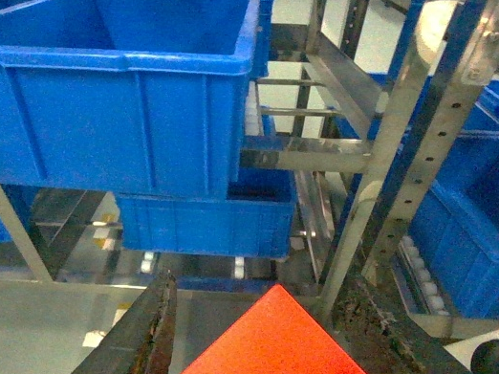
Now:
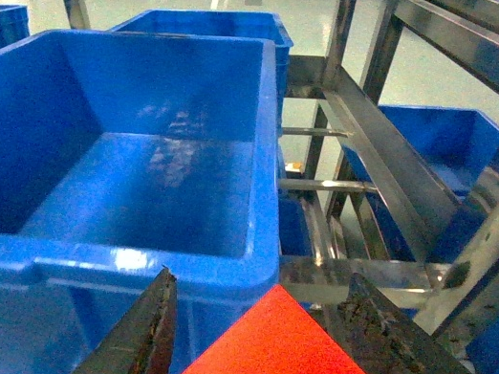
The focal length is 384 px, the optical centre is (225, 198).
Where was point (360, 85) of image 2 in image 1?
[338, 46]
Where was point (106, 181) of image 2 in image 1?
hidden
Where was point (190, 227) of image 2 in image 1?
hidden
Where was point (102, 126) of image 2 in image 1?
hidden
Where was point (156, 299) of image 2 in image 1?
on the gripper
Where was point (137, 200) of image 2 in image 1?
hidden
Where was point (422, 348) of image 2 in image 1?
on the gripper
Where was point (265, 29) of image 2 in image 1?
hidden
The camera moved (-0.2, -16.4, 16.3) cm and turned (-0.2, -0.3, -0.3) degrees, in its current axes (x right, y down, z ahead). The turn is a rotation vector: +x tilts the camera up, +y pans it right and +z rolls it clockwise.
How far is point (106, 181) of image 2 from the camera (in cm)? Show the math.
Same point in image 1: hidden, so can't triangulate
Estimated depth ≈ 55.3 cm
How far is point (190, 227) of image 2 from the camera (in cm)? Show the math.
Same point in image 1: hidden, so can't triangulate
Estimated depth ≈ 47.7 cm
